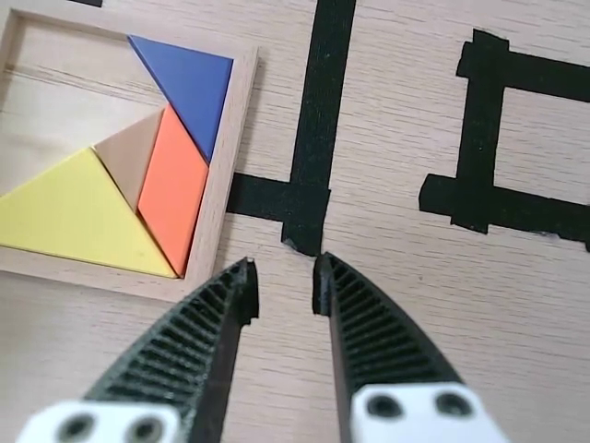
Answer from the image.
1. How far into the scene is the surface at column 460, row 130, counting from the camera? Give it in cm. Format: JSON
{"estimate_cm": 20.3}
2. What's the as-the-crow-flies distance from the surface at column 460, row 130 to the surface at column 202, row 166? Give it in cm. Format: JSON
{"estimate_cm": 12.4}
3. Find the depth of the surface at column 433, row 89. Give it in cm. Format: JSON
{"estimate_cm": 20.4}
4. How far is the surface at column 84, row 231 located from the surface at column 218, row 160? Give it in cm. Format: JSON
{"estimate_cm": 6.4}
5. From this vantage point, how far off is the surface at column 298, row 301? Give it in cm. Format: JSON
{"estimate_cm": 19.0}
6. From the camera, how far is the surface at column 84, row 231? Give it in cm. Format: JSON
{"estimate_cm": 17.9}
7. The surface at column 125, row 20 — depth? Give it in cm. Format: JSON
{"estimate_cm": 19.4}
